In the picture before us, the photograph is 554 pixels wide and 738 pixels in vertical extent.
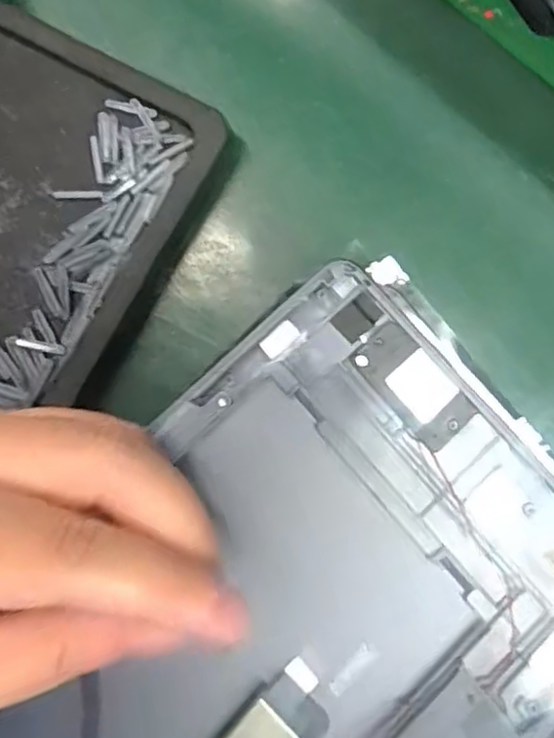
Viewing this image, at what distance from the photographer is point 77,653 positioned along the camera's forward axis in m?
0.176

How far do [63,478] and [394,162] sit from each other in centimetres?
17.8

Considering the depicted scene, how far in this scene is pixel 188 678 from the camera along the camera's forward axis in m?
0.219

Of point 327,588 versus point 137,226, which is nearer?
point 327,588

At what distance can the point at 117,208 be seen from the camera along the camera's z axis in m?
0.272

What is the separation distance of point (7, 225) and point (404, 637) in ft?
0.679

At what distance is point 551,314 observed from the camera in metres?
0.266

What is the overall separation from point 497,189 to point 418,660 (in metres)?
0.168

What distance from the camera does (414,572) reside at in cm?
21.3

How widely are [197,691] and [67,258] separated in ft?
0.507

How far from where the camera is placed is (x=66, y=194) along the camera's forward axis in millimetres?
275

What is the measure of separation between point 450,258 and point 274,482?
0.378 ft

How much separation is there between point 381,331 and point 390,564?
6.7cm

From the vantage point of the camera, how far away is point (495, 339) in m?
0.268

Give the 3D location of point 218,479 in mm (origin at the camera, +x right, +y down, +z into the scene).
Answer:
(-16, 30, 217)

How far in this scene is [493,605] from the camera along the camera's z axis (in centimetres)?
21.0

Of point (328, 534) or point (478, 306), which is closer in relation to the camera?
point (328, 534)

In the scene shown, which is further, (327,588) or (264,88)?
(264,88)

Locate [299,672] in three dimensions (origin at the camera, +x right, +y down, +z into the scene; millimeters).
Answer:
(8, 81, 216)

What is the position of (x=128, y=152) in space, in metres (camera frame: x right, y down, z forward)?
(-0.061, -0.090, 0.271)

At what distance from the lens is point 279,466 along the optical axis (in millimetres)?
216
